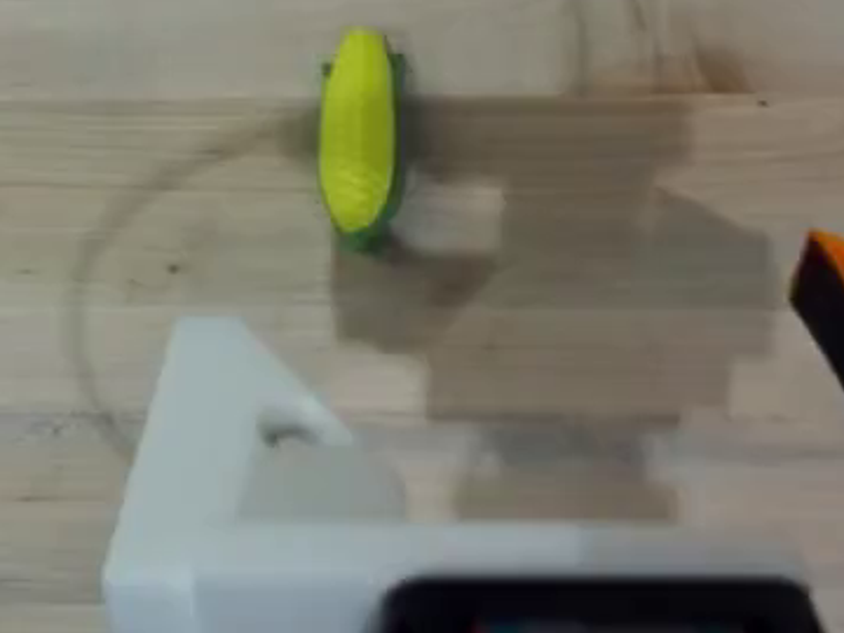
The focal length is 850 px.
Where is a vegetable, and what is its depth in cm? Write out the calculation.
Pixel: (359, 132)
Opposite edges: (361, 29), (361, 252)
Size in pixels = 252 - 29 = 223 px
Physical size ~ 9.5 cm
Depth = focal length * physical size / size in pixels = 850 * 9.5 / 223 = 36.2 cm
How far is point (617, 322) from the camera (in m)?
0.373
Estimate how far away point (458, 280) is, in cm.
37.7
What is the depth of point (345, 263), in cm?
38.0
